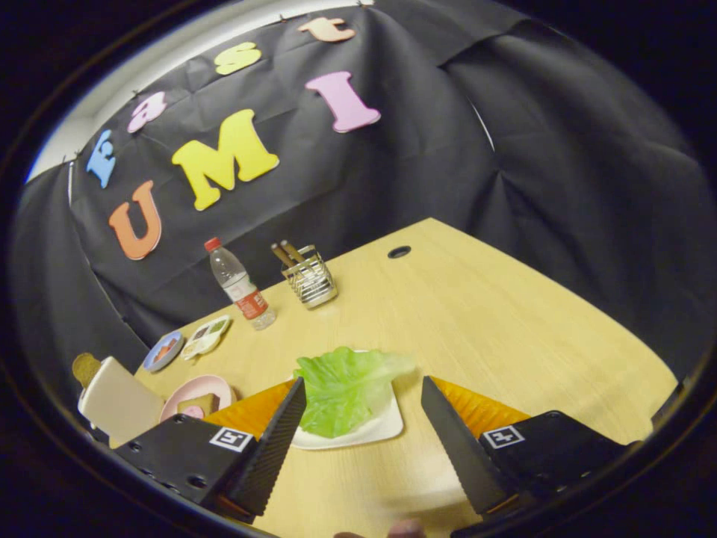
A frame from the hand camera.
Prompt: what depth is the table at 520,336 at
A) 21.2 cm B) 4.5 cm C) 12.6 cm D) 7.5 cm
Response: A) 21.2 cm

Prompt: what depth is the green lettuce leaf at 342,388 at
A) 5.3 cm B) 22.9 cm C) 47.8 cm D) 11.0 cm
Response: B) 22.9 cm

Prompt: what depth is the white square tray at 380,429 at
A) 26.0 cm B) 17.8 cm
Response: B) 17.8 cm

Prompt: what depth is the pink plate at 203,389 at
A) 139.6 cm B) 85.1 cm C) 31.7 cm D) 51.9 cm
Response: C) 31.7 cm

Prompt: what depth is the small patterned dish at 208,336 at
A) 94.3 cm B) 52.5 cm
Response: B) 52.5 cm

Prompt: what depth is point 437,261 at
A) 7.1 cm B) 13.1 cm C) 24.2 cm D) 44.7 cm
Response: D) 44.7 cm

Prompt: If you measured straight from the white square tray at 380,429 to point 520,356 with a ruler, what would you get?
A) 8.3 cm B) 16.5 cm
Response: B) 16.5 cm

